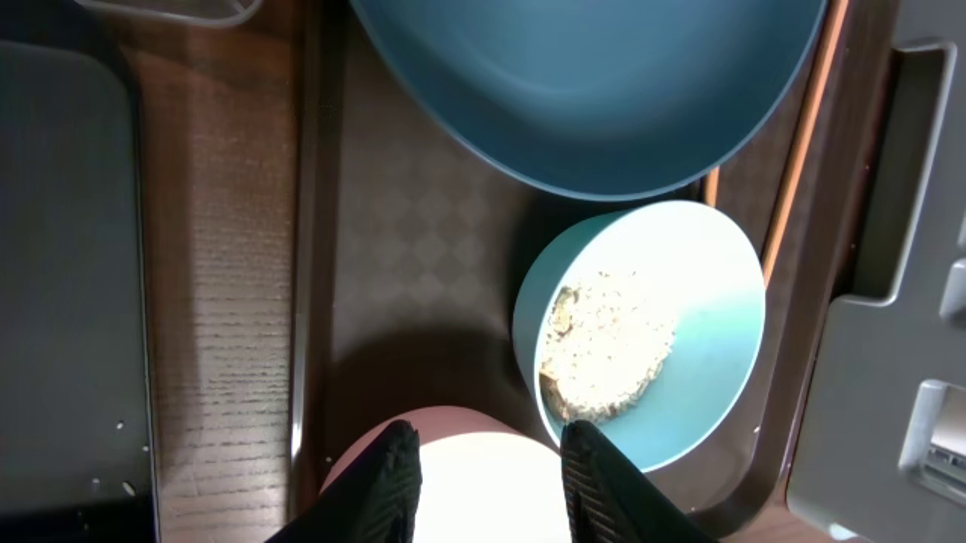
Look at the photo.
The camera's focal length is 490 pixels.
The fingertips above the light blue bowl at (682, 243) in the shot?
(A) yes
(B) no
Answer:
B
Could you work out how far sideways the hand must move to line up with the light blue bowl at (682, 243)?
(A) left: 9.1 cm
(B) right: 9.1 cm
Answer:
B
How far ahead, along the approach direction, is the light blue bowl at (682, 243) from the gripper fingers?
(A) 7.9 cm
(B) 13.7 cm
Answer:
B
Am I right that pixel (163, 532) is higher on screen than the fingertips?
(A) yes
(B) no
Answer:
B
